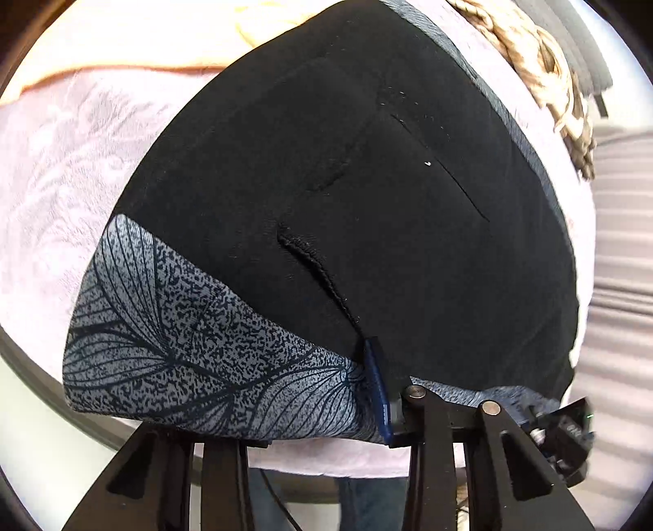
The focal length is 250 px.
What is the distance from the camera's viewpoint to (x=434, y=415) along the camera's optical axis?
0.066 metres

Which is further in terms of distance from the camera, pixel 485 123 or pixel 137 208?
pixel 485 123

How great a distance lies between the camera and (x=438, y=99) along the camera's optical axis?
5.64 inches

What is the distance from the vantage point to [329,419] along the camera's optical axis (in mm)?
87

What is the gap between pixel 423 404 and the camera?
0.071 meters

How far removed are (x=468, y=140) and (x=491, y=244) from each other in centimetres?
8.6

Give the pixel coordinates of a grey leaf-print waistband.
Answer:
[228, 333]

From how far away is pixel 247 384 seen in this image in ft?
0.236

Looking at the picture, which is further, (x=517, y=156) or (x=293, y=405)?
(x=517, y=156)

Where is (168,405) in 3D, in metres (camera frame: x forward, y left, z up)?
(0.051, 0.042, -0.034)

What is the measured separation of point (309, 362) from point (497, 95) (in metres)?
0.319

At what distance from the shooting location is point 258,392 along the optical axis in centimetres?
7.3

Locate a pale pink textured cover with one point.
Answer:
[61,163]

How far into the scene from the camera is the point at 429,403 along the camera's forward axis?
72 mm

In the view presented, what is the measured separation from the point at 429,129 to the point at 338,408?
175mm

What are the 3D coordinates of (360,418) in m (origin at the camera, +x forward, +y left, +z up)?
(0.096, -0.014, -0.061)

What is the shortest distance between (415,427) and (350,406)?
3.5 cm

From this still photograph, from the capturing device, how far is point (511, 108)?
0.188 meters

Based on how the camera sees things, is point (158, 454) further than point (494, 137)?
No
